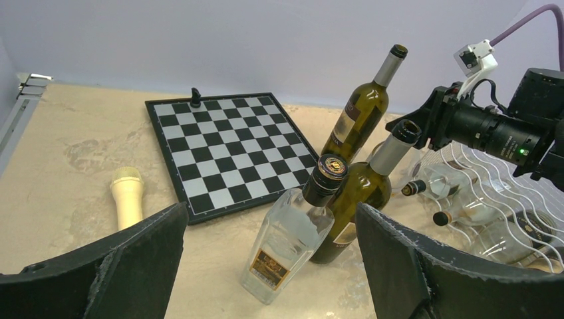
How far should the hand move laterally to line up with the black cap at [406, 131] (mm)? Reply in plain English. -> Roughly 140 millimeters to the right.
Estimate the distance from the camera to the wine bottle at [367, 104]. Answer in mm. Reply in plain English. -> It's about 538 millimeters away.
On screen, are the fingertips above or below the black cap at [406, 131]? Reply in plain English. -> In the image, the fingertips are below the black cap at [406, 131].
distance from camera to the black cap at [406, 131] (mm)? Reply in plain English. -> About 313 millimeters.
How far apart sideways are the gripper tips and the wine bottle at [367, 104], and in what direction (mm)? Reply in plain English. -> Estimate: 162 millimeters to the right.
